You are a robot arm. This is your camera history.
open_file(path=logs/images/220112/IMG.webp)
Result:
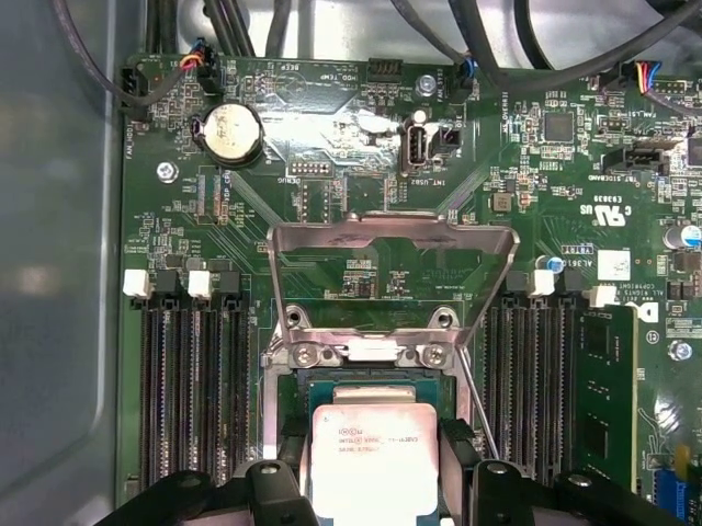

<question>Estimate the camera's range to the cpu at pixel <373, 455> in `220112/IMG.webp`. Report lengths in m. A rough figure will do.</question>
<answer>around 0.14 m</answer>
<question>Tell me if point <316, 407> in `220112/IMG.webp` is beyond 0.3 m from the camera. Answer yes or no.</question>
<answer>no</answer>
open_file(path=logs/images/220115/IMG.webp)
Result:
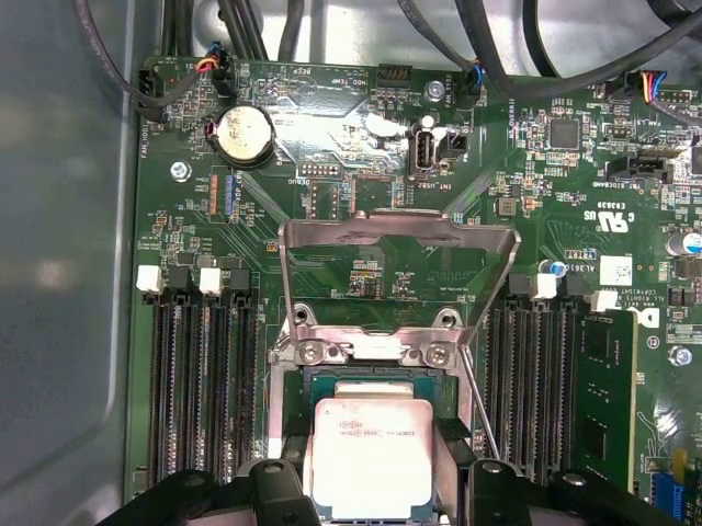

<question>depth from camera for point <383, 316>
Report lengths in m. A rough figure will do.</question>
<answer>around 0.17 m</answer>
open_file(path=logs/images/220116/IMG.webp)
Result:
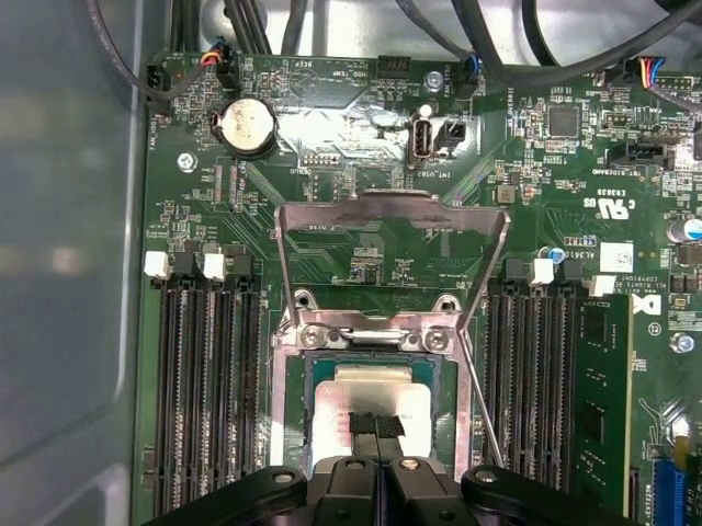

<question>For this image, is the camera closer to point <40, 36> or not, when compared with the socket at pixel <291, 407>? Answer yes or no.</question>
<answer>yes</answer>
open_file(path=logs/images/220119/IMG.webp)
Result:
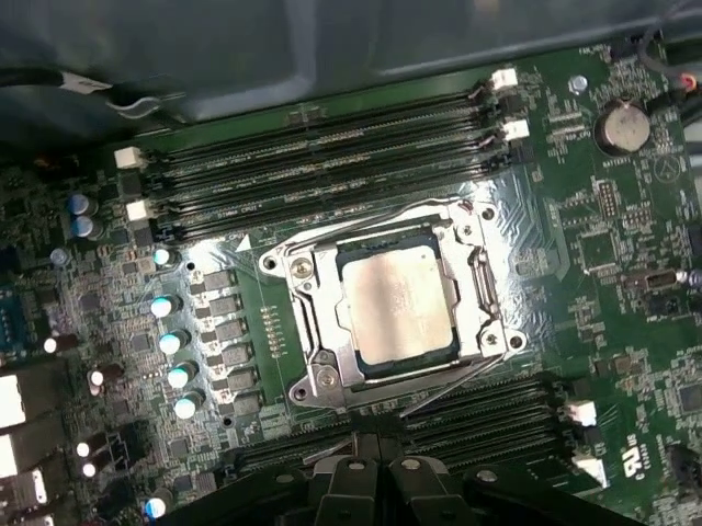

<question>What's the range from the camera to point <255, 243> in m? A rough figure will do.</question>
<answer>around 0.18 m</answer>
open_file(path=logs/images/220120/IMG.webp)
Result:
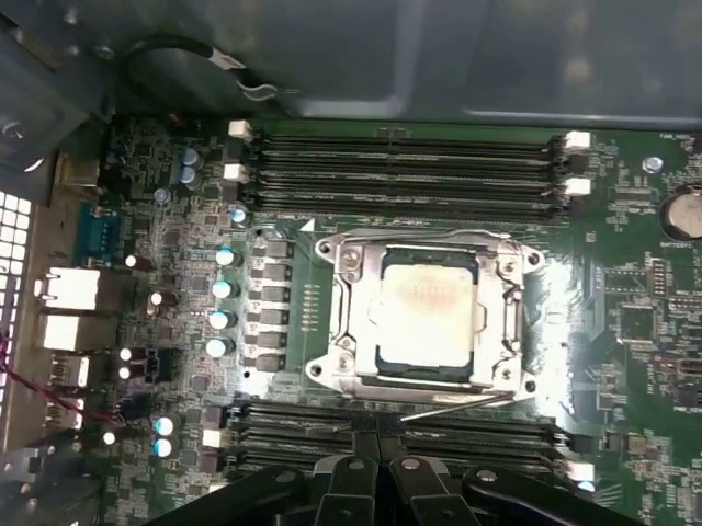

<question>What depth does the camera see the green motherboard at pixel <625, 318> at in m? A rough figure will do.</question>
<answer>around 0.19 m</answer>
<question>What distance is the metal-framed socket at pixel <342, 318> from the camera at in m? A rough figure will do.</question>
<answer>around 0.20 m</answer>
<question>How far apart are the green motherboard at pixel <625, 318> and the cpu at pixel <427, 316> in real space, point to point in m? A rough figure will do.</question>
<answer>around 0.09 m</answer>
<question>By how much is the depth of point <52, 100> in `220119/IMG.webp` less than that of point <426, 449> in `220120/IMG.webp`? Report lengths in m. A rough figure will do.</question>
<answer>0.05 m</answer>
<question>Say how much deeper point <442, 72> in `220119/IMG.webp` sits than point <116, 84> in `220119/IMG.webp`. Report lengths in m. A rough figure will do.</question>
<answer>around 0.04 m</answer>
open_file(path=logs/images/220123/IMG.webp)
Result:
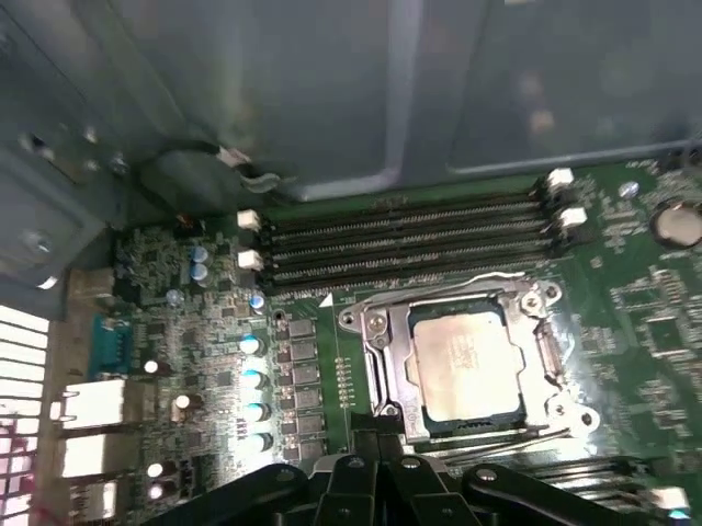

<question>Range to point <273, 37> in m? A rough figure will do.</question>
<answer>around 0.13 m</answer>
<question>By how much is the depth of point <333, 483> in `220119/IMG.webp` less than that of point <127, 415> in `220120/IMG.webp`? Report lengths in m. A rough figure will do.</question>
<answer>0.08 m</answer>
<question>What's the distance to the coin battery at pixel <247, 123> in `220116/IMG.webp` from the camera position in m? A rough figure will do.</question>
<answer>around 0.16 m</answer>
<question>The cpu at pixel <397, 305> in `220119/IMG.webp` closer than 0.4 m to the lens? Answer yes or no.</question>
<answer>yes</answer>
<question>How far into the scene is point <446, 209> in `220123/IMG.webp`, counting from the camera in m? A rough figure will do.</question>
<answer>around 0.22 m</answer>
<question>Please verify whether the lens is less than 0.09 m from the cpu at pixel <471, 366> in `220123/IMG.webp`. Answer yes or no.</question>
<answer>no</answer>
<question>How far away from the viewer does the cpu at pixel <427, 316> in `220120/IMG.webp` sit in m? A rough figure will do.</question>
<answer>around 0.19 m</answer>
